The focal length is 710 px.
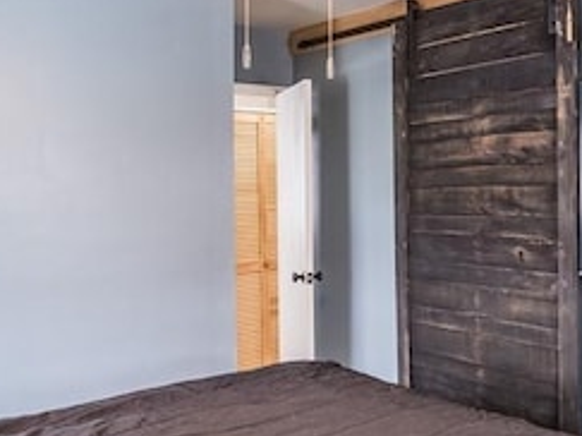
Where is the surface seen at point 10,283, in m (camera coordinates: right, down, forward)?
(-1.06, 0.25, 3.01)

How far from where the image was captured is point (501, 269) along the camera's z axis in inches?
124

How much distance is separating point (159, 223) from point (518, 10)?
1.86 meters

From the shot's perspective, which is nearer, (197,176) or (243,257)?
(197,176)

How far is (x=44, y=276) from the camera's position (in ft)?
10.1

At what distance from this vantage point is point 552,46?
2860 millimetres

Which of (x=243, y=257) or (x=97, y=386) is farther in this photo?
(x=243, y=257)

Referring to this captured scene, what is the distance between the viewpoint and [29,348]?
10.0 feet

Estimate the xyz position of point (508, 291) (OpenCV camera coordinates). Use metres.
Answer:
(1.00, 0.33, 3.13)

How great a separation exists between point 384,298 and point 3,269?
195 centimetres

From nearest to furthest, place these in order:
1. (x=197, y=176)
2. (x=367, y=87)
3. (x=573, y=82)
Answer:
(x=573, y=82), (x=197, y=176), (x=367, y=87)

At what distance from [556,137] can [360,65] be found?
61.3 inches

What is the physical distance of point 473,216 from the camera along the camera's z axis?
328 centimetres

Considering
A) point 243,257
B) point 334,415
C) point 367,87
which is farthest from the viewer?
point 243,257

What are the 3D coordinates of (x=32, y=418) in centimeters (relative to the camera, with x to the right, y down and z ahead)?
(-73, 58, 228)

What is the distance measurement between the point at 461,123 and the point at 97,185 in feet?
5.44

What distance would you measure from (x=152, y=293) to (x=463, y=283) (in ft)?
4.69

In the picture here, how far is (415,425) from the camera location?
2.01 m

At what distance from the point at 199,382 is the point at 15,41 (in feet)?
5.06

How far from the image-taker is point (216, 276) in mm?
3449

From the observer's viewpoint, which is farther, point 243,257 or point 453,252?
point 243,257

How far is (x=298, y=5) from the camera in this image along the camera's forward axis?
4.02 metres

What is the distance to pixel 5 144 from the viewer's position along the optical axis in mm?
2994
